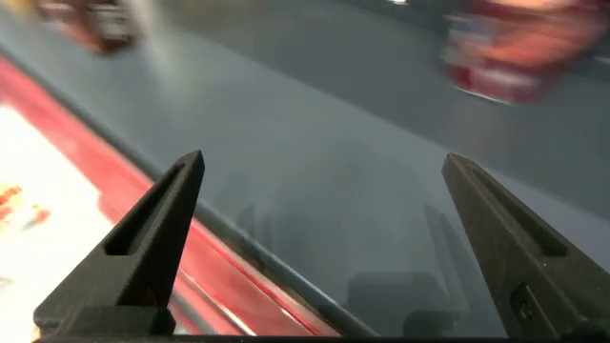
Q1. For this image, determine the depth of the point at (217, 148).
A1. 7.9 inches.

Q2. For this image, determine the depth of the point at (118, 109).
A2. 9.0 inches.

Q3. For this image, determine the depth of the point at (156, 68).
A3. 10.0 inches.

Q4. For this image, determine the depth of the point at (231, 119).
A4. 8.5 inches.

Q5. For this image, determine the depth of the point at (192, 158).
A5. 4.5 inches.

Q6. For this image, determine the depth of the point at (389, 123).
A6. 8.2 inches.

